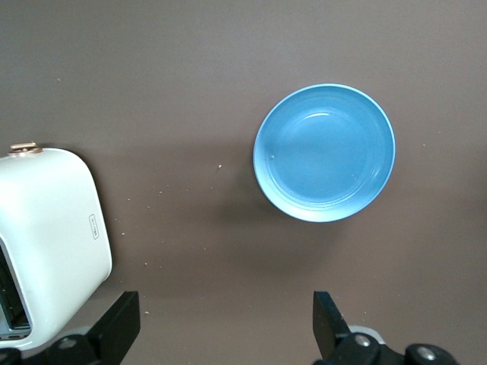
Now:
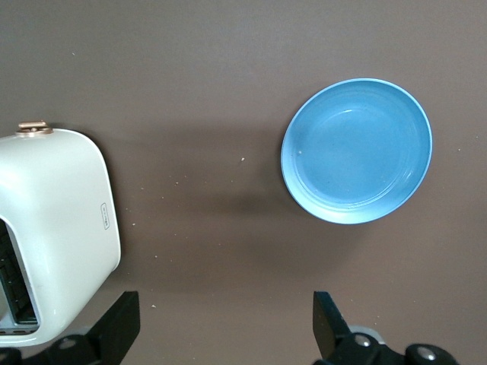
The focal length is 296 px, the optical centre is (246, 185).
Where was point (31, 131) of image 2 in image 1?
[22, 152]
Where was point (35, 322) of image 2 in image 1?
[28, 327]
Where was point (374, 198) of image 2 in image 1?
[347, 196]
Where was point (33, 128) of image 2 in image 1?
[24, 149]
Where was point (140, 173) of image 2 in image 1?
[126, 185]
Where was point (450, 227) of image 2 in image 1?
[425, 220]
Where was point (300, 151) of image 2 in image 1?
[272, 156]
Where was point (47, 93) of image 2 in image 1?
[37, 117]
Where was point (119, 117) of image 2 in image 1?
[103, 134]
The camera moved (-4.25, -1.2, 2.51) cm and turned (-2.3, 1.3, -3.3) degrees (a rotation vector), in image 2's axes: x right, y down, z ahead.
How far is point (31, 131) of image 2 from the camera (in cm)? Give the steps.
Same point in image 1: (22, 152)
Lens distortion: small
Without the rotation = (22, 152) rotated by (2.3, -1.3, 3.3) degrees = (12, 126)
Parallax in x = 12 - 31 = -19 px
Pixels from centre = 12 - 246 = -234 px
Depth = (focal length · move right - pixels from centre · move ahead) / parallax = (296 · (-4.25) - (-234) · 2.51) / (-19) = (-1258 - (-587.34)) / (-19) = -670.66 / (-19) = 35.3 cm
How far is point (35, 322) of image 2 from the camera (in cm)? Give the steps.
Same point in image 1: (28, 327)
Lens distortion: small
Without the rotation = (28, 327) rotated by (2.3, -1.3, 3.3) degrees = (14, 302)
Parallax in x = 14 - 35 = -21 px
Pixels from centre = 14 - 246 = -232 px
Depth = (focal length · move right - pixels from centre · move ahead) / parallax = (296 · (-4.25) - (-232) · 2.51) / (-21) = (-1258 - (-582.32)) / (-21) = -675.68 / (-21) = 32.2 cm
